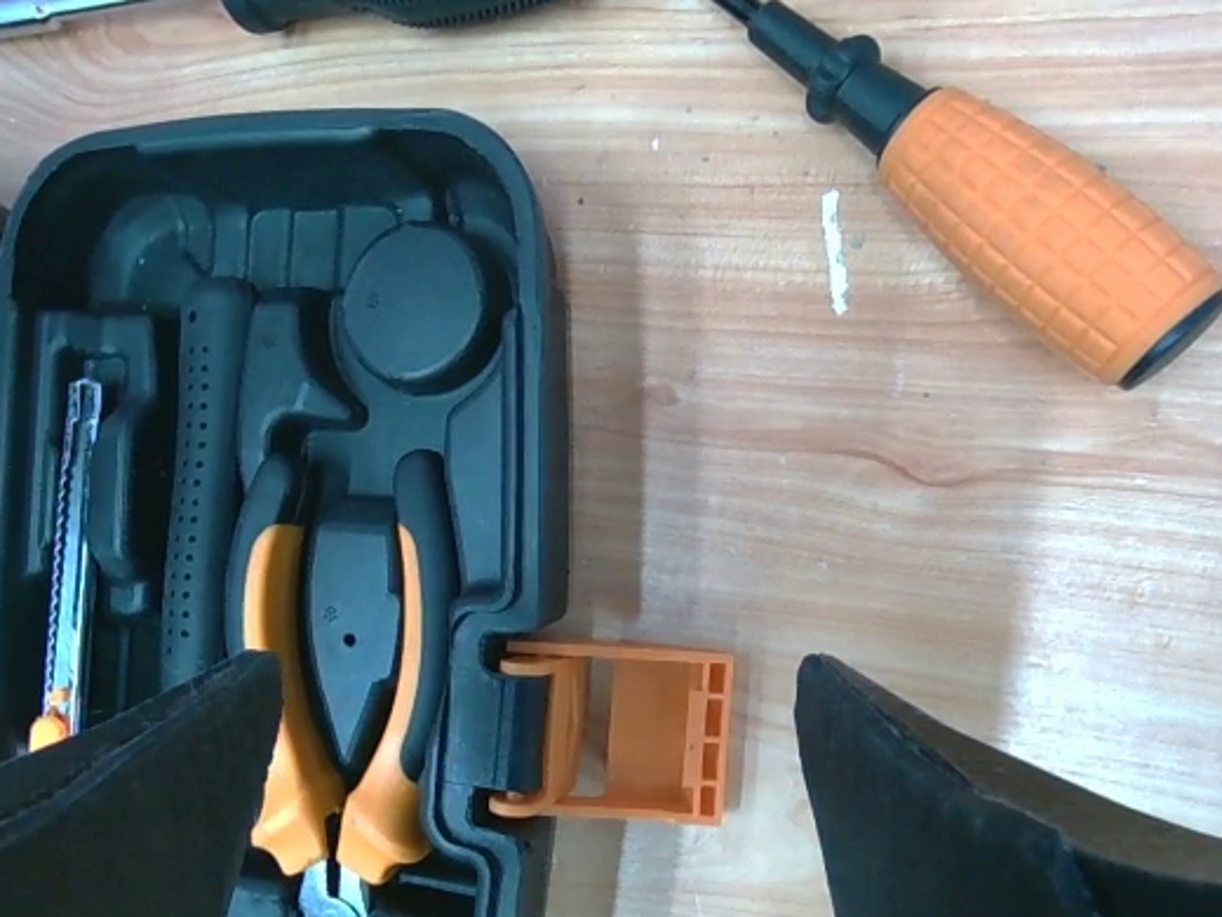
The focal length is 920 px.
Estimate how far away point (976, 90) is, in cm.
18.3
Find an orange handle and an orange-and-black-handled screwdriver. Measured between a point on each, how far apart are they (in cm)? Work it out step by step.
Orange handle: at (306, 788), depth ≈ 20.1 cm
Orange-and-black-handled screwdriver: at (1053, 236), depth ≈ 15.5 cm
Gap across the image ≈ 17.6 cm
Depth gap = 20.1 − 15.5 = 4.6 cm
Total distance = √(gap across the image² + depth gap²) = √(17.6² + 4.6²) = 18.2 cm
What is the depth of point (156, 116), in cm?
24.9
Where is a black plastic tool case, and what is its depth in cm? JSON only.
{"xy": [379, 316], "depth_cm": 20.4}
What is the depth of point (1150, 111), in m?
0.173
